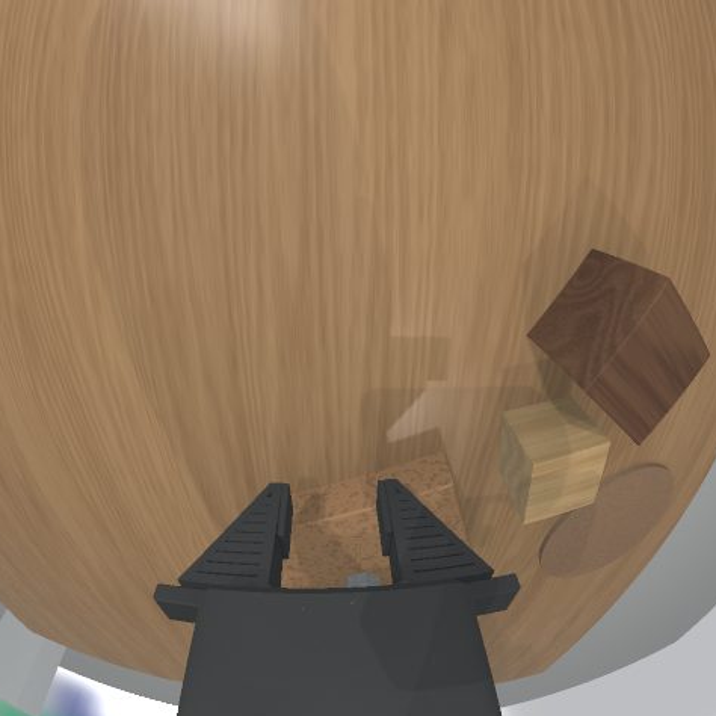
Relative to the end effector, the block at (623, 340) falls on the right.
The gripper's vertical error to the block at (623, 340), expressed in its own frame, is 3 in up.
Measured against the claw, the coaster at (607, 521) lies right.
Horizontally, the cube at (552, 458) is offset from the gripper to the right.
